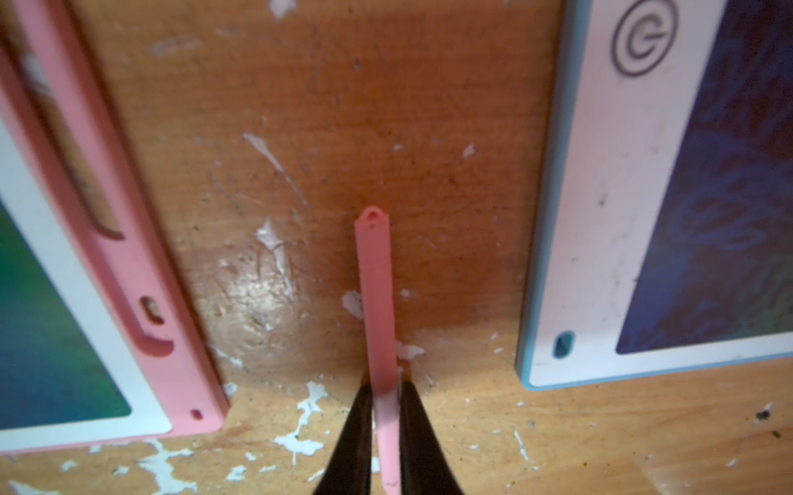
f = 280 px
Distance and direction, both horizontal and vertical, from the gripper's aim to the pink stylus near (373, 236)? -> Move the gripper 0.005 meters left and 0.059 meters up.
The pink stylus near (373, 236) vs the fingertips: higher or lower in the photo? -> The pink stylus near (373, 236) is higher in the photo.
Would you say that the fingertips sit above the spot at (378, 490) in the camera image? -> Yes.
